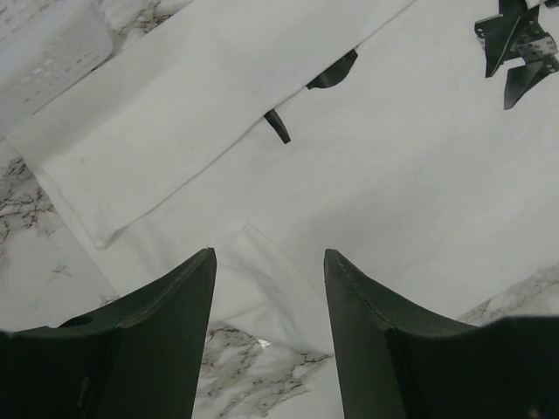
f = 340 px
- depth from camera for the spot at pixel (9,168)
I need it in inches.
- Approx. 12.1 inches.
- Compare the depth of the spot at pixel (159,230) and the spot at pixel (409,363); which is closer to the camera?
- The spot at pixel (409,363).
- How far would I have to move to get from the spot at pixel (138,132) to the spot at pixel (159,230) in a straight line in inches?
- Approx. 3.5 inches.
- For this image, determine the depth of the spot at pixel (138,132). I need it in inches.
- Approx. 11.9 inches.
